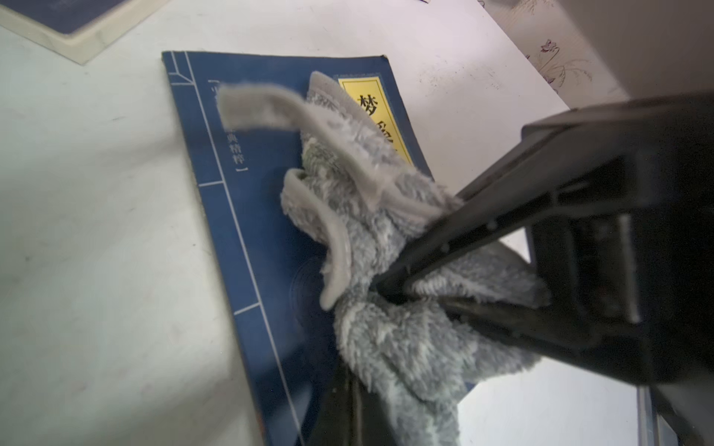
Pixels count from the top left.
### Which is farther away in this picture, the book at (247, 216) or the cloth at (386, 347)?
book

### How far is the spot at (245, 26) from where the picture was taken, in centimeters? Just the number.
14.2

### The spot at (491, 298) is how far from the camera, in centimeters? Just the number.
8.2

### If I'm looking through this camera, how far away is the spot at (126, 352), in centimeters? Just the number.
7.5

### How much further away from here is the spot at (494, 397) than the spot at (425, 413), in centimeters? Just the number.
5.2

